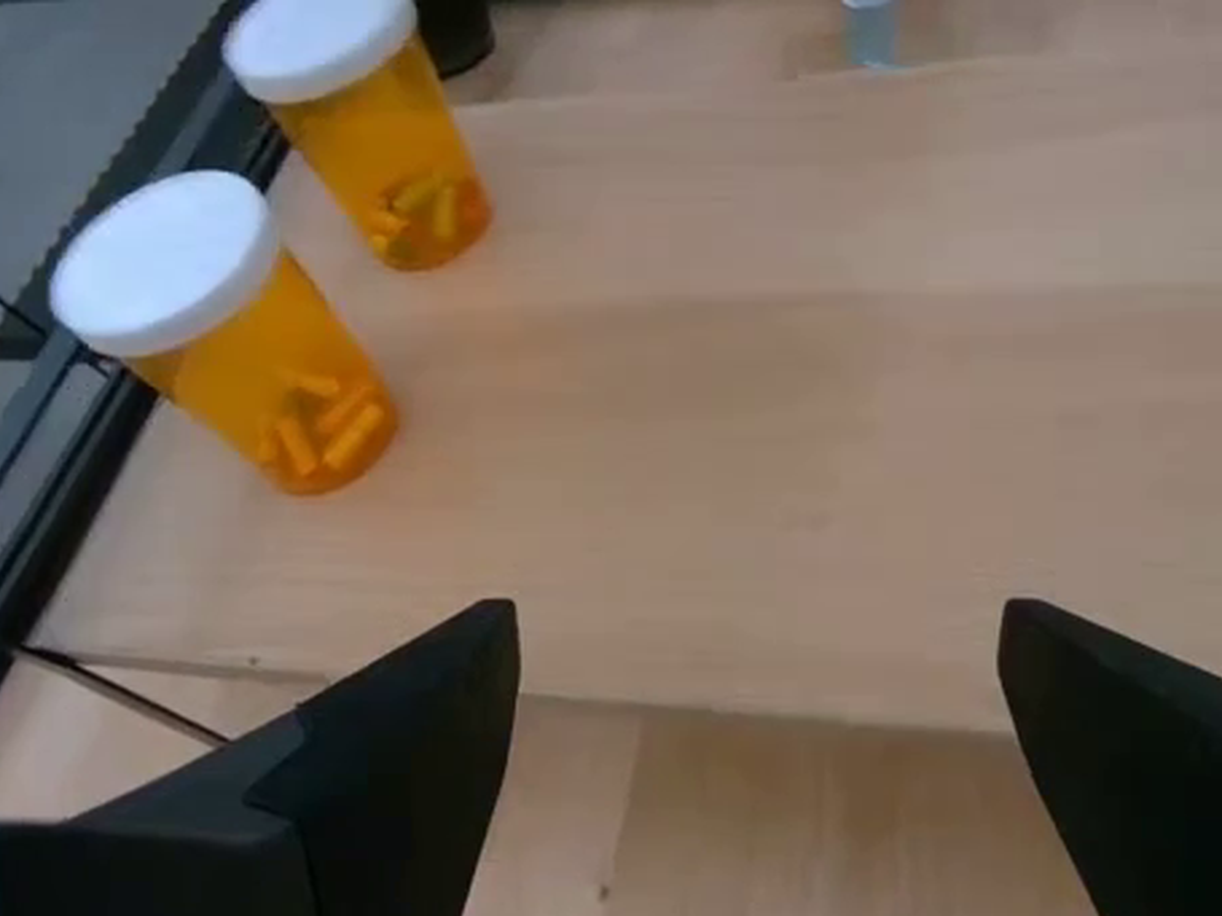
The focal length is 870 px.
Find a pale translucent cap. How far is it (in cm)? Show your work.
Pixel: (165, 267)
Edge pixels: (70, 328), (263, 200)
Size in pixels = sqrt((263 - 70)^2 + (328 - 200)^2) = 232 px
Real size ≈ 4.4 cm
Distance = focal length * real size / size in pixels = 870 * 4.4 / 232 = 16.5 cm
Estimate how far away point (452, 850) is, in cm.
8.5
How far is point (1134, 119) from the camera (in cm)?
23.0
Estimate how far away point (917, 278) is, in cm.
21.8
